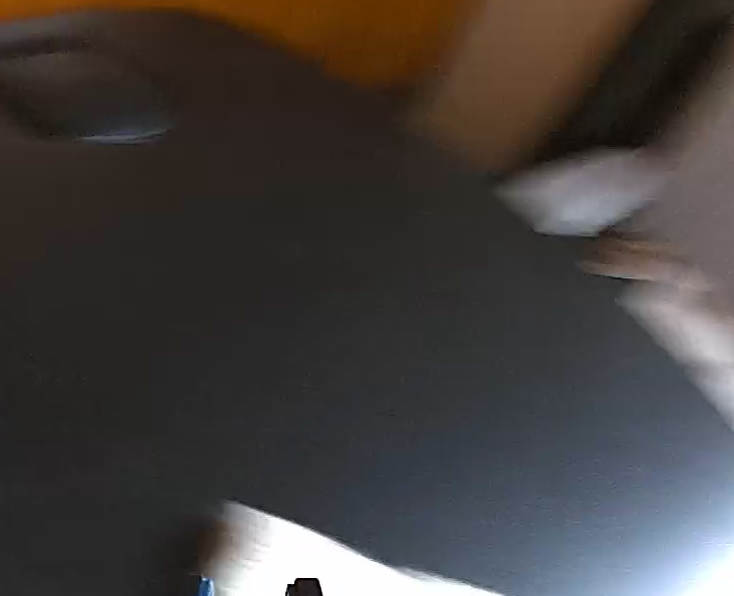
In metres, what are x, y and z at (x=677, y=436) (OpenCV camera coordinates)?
(0.204, 0.077, 0.358)

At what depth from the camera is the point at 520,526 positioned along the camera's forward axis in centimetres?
24.6

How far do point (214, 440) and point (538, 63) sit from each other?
1093mm

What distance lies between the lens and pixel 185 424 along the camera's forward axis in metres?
0.218

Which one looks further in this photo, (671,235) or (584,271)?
(671,235)

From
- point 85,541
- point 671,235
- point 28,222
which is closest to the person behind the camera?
point 85,541

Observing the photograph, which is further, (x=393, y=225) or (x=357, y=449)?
(x=393, y=225)

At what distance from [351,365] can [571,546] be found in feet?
0.425

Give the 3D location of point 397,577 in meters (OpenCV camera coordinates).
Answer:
(0.013, 0.098, 0.204)

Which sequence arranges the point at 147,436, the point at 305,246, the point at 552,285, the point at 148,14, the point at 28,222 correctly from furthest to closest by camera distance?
the point at 148,14 > the point at 552,285 > the point at 305,246 > the point at 28,222 > the point at 147,436

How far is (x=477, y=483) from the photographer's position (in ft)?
0.834

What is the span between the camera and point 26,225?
26.7 cm

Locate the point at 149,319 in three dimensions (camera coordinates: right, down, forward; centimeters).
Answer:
(-9.2, 0.7, 25.1)

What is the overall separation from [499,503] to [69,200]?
10.06 inches

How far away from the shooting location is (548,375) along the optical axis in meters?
0.339

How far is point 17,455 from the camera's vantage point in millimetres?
180

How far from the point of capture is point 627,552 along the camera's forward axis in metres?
0.263

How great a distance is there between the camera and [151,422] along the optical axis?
21.3cm

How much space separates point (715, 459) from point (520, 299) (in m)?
0.174

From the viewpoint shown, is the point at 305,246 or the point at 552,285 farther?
the point at 552,285

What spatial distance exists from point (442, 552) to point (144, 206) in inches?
8.87

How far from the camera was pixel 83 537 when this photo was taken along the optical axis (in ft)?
0.554

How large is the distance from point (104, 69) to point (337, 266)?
0.262 m
